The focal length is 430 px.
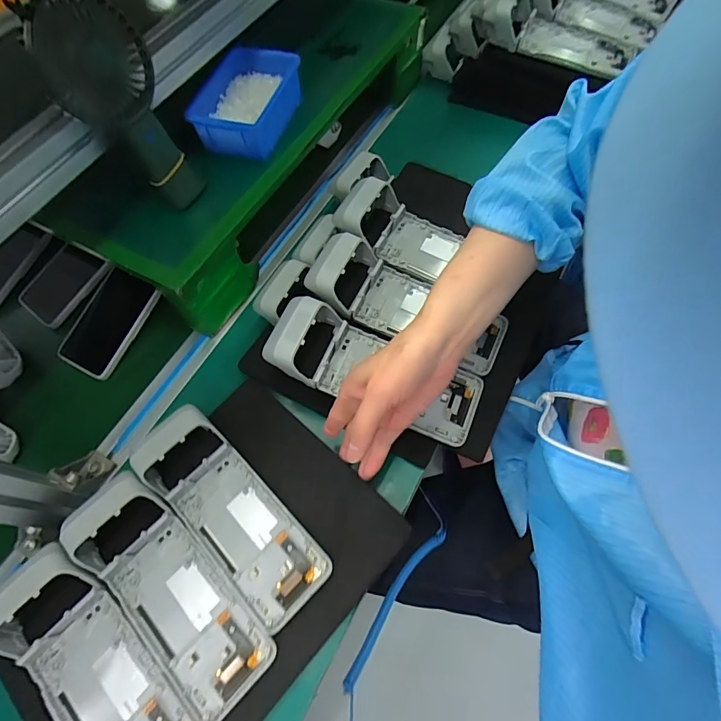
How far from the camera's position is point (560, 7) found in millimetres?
600

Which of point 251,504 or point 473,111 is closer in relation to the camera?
point 251,504

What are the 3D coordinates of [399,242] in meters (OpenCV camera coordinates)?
(0.049, -0.146, 0.529)

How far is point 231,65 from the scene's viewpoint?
518 mm

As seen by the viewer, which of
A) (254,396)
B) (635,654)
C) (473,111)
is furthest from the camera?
(473,111)

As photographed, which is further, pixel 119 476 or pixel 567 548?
pixel 119 476

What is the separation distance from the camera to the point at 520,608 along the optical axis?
1.754ft

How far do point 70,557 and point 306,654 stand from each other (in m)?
0.228

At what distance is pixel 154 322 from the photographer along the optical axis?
556 mm

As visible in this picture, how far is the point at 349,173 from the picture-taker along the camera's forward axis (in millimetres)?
563

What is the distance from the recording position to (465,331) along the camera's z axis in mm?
355

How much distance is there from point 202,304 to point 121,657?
13.61 inches

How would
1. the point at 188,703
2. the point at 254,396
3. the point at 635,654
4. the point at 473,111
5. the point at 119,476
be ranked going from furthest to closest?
the point at 473,111 > the point at 254,396 > the point at 119,476 > the point at 188,703 > the point at 635,654

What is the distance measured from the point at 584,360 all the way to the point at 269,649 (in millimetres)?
372

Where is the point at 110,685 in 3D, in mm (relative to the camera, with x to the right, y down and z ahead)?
(-216, 281, 370)

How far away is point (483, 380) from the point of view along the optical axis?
0.463 metres

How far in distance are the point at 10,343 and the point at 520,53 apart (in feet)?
2.531

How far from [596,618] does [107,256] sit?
568 millimetres

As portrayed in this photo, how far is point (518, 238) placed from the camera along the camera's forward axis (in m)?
0.367

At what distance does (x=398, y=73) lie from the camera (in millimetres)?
645

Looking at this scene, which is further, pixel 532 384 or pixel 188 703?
pixel 532 384

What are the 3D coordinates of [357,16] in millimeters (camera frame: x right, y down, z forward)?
(-5, -532, 660)

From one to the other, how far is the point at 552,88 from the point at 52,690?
92.3 centimetres
